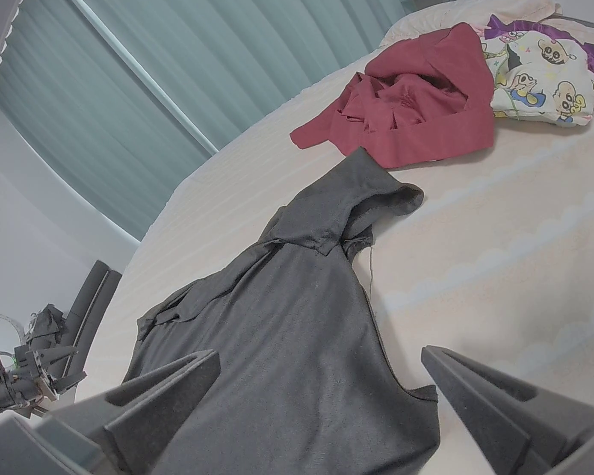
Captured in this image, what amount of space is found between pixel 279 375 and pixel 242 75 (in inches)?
63.23

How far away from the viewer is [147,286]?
1.846 feet

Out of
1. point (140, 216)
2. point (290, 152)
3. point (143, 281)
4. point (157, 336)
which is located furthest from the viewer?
point (140, 216)

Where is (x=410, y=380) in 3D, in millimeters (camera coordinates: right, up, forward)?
(73, -94, 117)

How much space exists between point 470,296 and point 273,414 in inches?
6.94

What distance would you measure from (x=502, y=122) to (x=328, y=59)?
1372mm

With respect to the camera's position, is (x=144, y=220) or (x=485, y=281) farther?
(x=144, y=220)

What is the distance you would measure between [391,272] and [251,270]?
0.548 ft

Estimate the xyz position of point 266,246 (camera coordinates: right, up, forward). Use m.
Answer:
(-0.037, -0.010, 0.271)

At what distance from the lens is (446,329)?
0.124 metres

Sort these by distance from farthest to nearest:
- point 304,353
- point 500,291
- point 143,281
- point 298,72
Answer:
point 298,72 > point 143,281 > point 304,353 > point 500,291

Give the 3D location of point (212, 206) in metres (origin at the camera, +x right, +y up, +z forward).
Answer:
(-0.237, 0.087, 0.599)

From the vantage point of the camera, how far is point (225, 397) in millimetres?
186

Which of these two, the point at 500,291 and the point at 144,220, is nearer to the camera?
the point at 500,291

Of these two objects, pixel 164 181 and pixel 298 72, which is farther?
pixel 164 181

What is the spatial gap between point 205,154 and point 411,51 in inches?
66.63

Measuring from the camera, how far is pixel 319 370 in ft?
0.496

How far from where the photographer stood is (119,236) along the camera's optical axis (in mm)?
2117

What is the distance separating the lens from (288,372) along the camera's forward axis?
0.544ft

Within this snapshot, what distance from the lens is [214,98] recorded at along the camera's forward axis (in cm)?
132.5

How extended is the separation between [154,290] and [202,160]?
143.9cm

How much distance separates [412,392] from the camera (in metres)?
0.105

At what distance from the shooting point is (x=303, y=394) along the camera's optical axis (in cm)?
14.6
